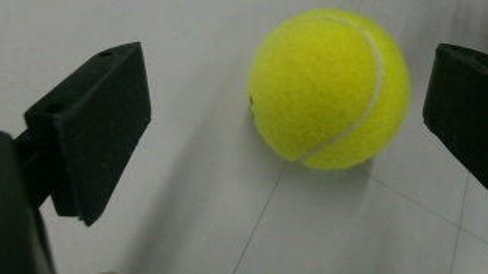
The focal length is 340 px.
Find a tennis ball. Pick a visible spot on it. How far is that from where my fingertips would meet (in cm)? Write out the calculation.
Where the fingertips would meet: pixel (280, 75), depth ≈ 10.8 cm
Tennis ball: pixel (328, 86), depth ≈ 11.3 cm
Forward = object depth - fingertip depth = 11.3 - 10.8 = 0.5 cm
Right of the fingertips ≈ 1.6 cm
Down from the fingertips ≈ 0.3 cm
Distance = √(forward² + right² + down²) = √(0.5² + 1.6² + 0.3²) = 1.7 cm
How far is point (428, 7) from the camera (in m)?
0.233
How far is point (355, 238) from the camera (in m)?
0.154
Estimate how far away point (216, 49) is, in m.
0.180
